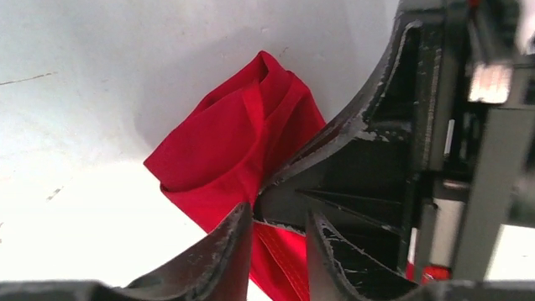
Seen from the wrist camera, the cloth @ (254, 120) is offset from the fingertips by 0.9cm left.
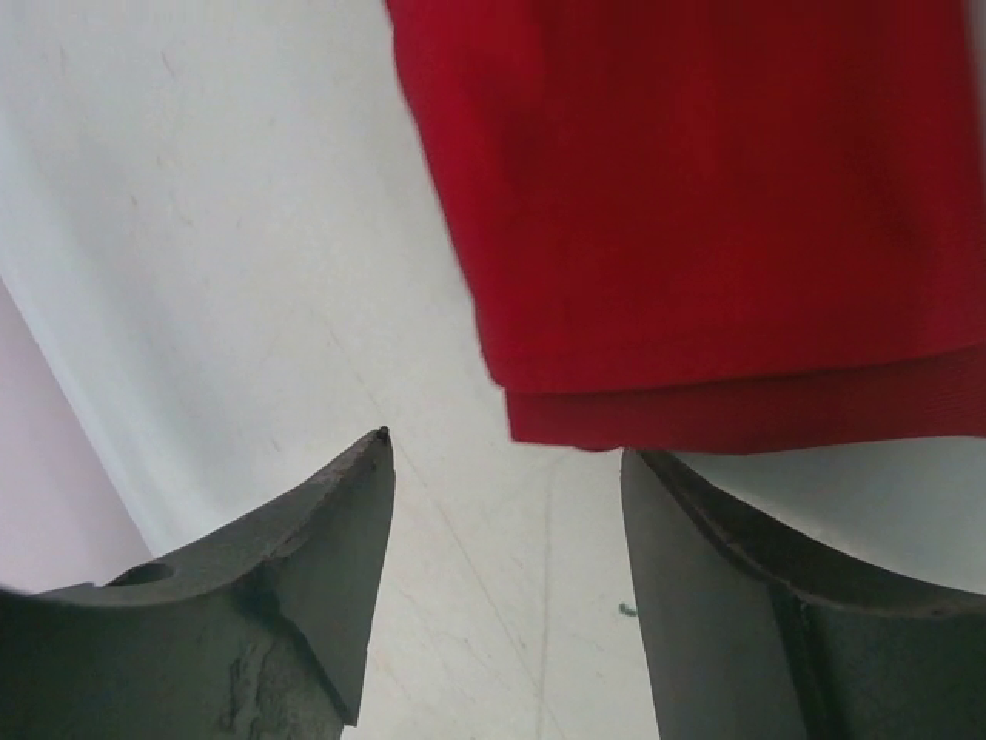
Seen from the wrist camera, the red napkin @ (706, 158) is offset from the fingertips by 3.1cm right.
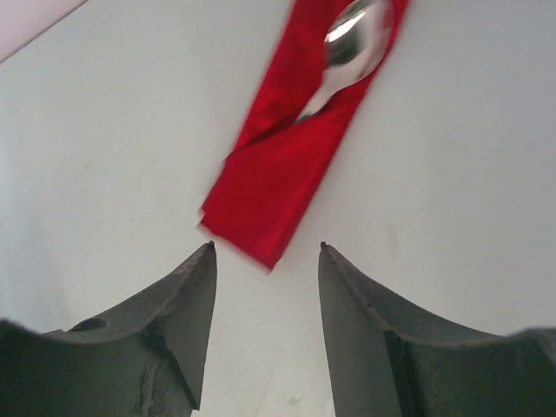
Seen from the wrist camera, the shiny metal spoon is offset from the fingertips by 6.3cm right.
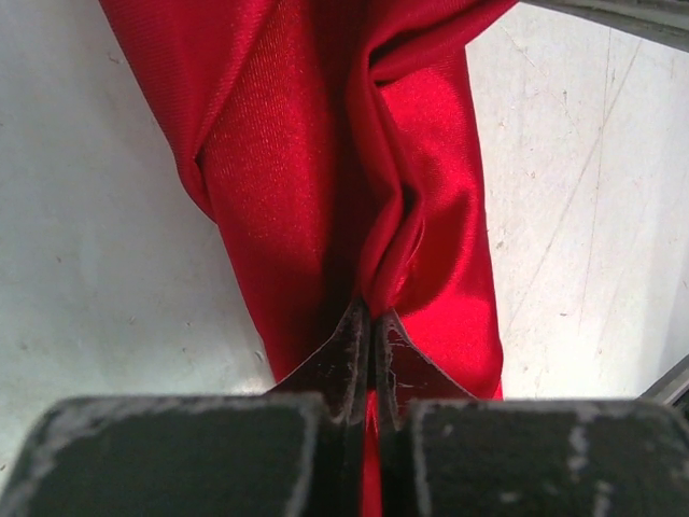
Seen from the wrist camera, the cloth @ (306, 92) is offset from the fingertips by 1.7cm left.
